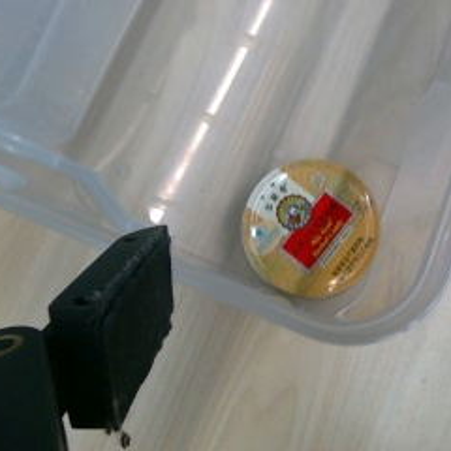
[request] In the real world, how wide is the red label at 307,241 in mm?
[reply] 15 mm.
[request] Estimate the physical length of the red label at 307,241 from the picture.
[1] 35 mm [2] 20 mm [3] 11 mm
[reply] 1
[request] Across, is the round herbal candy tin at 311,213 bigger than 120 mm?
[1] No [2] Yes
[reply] 1
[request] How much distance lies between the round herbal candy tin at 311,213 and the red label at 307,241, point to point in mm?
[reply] 14 mm.
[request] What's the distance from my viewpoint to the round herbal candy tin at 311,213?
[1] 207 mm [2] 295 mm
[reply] 1
